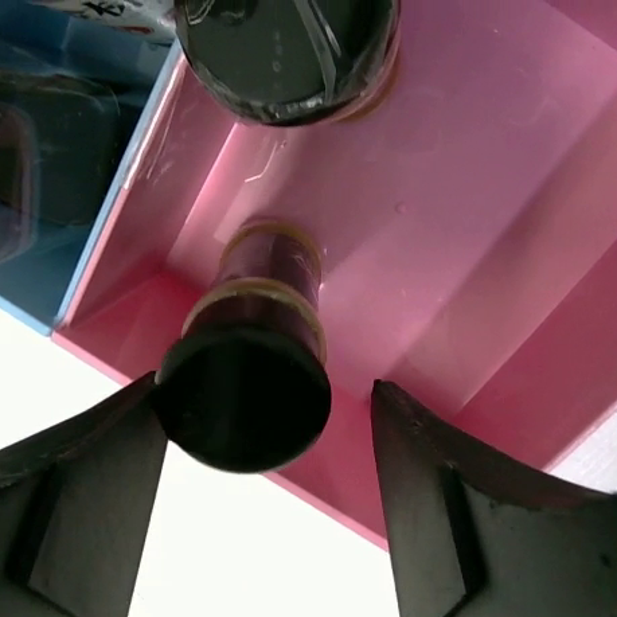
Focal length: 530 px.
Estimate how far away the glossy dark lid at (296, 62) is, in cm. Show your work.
Actual size: about 3.5 cm
Edges: (190, 62), (383, 62)
Size in the image = 383 - 190 = 193 px
Depth = focal length * actual size / size in the image = 530 * 3.5 / 193 = 9.6 cm
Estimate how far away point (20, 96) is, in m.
0.137
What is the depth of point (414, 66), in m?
0.184
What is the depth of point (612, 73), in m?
0.174
